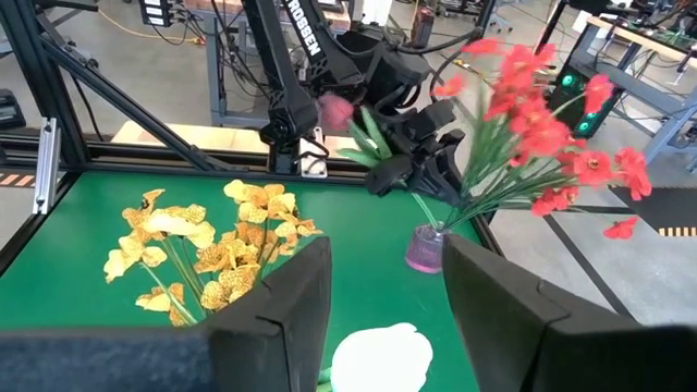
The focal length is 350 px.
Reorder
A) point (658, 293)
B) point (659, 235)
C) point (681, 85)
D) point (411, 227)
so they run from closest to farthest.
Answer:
point (411, 227) → point (658, 293) → point (659, 235) → point (681, 85)

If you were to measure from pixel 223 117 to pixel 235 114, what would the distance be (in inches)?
2.86

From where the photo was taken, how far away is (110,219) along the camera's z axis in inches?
22.10

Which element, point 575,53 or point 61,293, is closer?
point 61,293

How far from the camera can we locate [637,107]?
2.907 metres

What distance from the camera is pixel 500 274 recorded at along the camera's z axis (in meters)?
0.077

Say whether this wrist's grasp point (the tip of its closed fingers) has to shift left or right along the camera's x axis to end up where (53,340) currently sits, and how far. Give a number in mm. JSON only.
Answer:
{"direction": "left", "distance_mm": 40}

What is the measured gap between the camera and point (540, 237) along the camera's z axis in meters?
1.950

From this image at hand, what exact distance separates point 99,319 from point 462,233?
0.576 m

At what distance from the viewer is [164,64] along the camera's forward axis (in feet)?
9.318

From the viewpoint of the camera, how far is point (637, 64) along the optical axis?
2945 mm

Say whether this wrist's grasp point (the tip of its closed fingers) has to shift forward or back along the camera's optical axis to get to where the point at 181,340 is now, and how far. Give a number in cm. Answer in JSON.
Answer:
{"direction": "back", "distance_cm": 7.4}

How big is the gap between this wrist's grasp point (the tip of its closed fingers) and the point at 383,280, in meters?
0.460

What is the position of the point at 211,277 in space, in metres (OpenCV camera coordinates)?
(-0.092, 0.056, 0.241)

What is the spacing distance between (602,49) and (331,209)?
3510 mm

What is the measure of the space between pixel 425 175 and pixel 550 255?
5.720ft

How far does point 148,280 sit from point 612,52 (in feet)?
12.680

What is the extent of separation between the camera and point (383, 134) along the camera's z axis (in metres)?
0.439

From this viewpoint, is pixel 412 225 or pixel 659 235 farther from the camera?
pixel 659 235

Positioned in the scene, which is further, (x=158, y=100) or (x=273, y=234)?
(x=158, y=100)

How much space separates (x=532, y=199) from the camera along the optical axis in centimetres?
41.5

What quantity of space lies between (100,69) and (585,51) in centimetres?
395.6

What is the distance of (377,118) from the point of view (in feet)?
1.468

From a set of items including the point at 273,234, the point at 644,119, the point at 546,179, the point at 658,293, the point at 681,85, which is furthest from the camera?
the point at 644,119

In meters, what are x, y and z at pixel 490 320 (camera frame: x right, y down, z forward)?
(0.031, 0.027, 0.076)

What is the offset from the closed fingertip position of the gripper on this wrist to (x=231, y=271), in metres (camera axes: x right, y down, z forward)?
(-0.087, 0.032, 0.125)

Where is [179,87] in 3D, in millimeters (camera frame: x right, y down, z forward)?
(-1234, -786, 2594)
